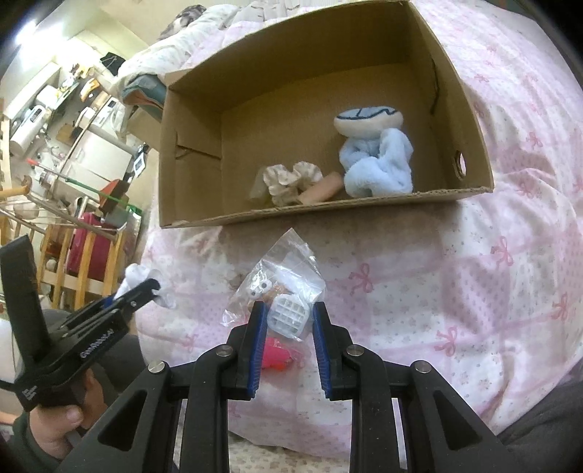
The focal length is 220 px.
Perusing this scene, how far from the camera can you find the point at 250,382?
6.6 cm

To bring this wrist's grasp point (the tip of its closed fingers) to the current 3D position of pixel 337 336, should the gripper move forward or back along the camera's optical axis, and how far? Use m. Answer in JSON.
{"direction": "back", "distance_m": 0.042}

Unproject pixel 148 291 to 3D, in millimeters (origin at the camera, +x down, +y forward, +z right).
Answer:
(36, 172, -128)

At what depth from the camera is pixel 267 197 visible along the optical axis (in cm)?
25.0

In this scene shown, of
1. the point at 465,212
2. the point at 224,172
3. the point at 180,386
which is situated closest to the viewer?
the point at 180,386

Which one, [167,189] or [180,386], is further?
[167,189]

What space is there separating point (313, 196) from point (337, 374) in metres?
0.169

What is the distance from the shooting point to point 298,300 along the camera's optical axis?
0.120 m

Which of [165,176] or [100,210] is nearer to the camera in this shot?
[165,176]

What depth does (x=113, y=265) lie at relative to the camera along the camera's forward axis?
1.150m

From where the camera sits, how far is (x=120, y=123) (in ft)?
2.020

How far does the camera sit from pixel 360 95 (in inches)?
7.68

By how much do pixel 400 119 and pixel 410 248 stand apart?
0.111 meters

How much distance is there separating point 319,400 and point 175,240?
280mm

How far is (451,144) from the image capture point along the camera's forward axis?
137mm

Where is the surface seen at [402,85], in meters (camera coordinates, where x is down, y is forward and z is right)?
(-0.184, 0.172, 0.124)

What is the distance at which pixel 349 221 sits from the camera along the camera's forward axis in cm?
19.6

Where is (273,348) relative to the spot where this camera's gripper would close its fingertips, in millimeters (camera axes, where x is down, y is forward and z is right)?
(45, 47, -15)

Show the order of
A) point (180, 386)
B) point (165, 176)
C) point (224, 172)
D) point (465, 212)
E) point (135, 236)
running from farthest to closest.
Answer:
point (135, 236), point (224, 172), point (165, 176), point (465, 212), point (180, 386)

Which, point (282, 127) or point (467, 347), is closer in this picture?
point (467, 347)

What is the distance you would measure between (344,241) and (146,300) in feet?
0.611

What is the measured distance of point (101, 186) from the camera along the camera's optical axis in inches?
67.87

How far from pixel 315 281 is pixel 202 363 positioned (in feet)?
0.253

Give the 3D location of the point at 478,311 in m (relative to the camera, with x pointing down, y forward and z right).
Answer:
(0.047, 0.124, 0.147)

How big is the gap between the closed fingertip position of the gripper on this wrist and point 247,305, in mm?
27

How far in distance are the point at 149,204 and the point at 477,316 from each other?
1.840 meters

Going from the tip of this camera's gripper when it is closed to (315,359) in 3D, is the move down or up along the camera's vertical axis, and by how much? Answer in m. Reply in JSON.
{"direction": "down", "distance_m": 0.056}
